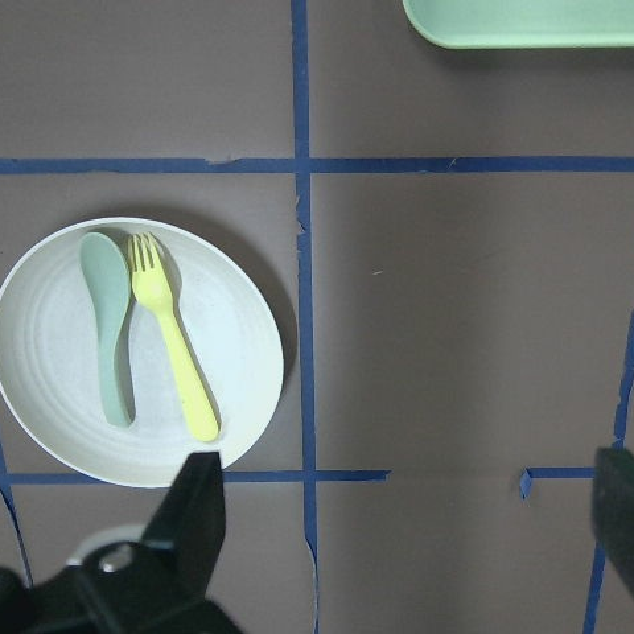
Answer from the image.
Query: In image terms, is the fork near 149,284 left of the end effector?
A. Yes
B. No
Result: A.
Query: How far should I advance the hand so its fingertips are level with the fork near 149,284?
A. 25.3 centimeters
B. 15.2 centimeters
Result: A.
